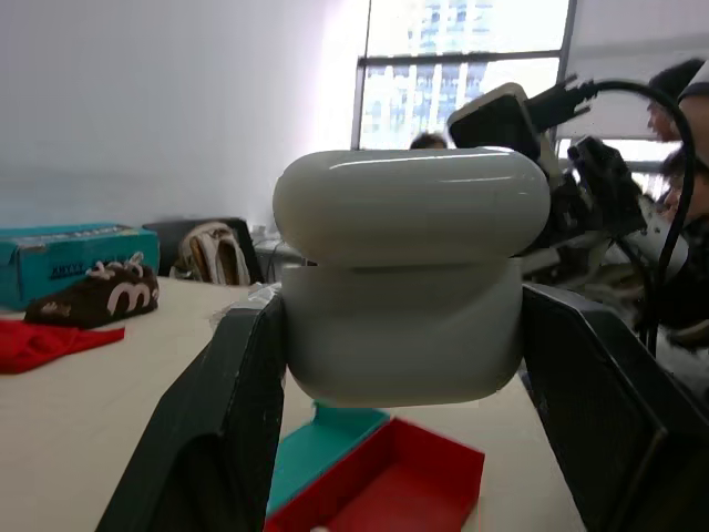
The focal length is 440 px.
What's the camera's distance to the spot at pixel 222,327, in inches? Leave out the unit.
3.1
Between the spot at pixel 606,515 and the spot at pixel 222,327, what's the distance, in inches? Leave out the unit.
2.7
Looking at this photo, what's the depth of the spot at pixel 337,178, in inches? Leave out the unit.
3.1
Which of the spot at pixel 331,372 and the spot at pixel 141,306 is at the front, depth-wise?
spot at pixel 331,372
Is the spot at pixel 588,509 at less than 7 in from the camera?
yes
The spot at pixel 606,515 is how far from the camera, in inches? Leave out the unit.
2.6
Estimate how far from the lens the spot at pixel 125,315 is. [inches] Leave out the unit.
26.3
